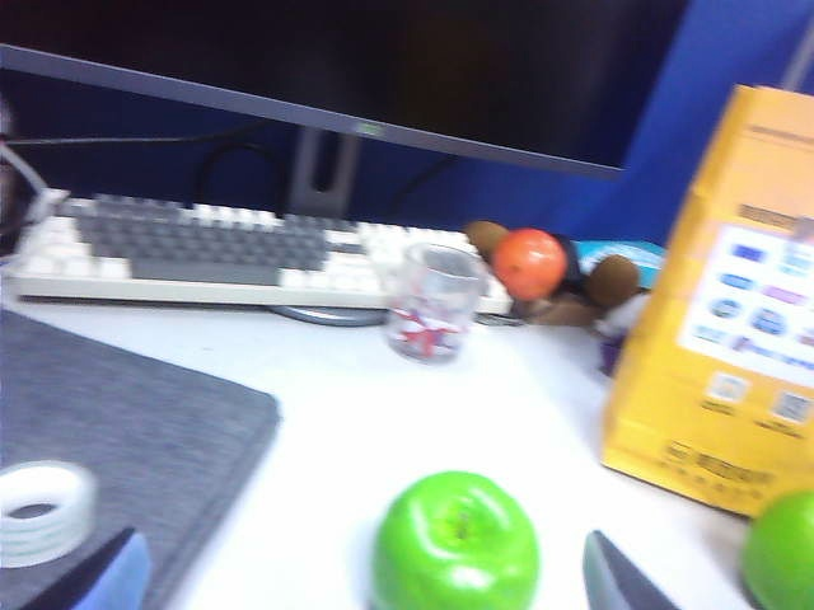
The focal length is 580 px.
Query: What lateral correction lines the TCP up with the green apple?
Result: right 2.5 centimeters
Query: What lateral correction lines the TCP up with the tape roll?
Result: left 15.5 centimeters
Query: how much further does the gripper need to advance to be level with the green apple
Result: 10.3 centimeters
